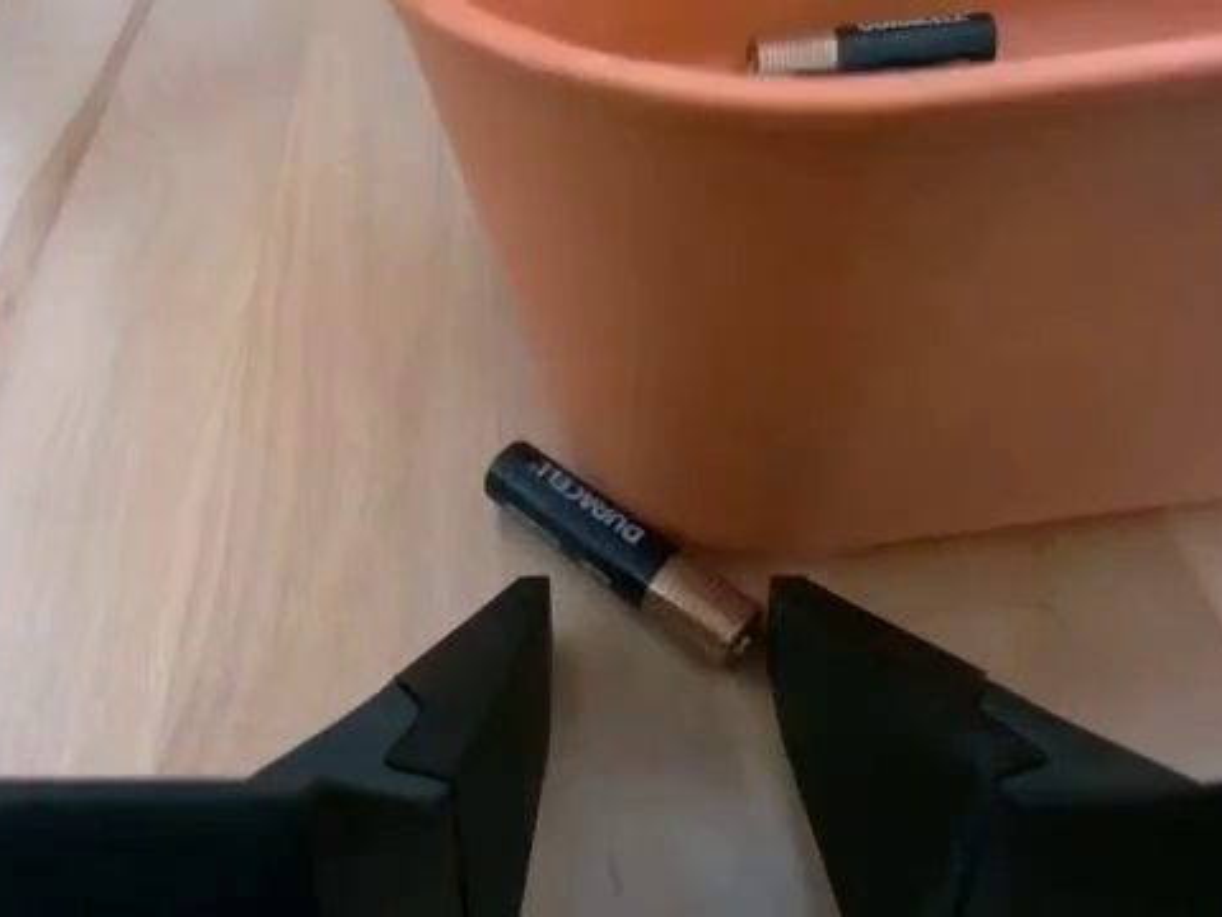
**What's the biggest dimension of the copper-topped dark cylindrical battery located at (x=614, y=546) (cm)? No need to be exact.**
4

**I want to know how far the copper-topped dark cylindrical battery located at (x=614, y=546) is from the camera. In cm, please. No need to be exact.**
11

